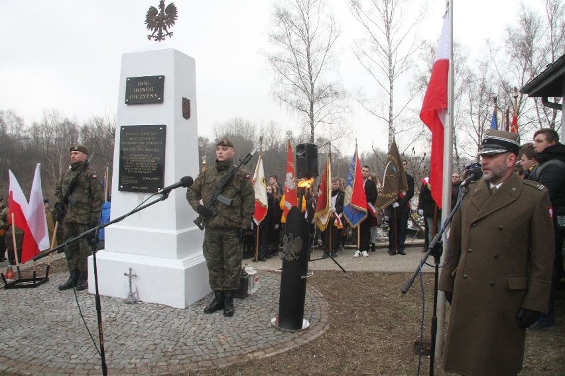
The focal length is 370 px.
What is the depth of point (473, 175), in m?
2.947
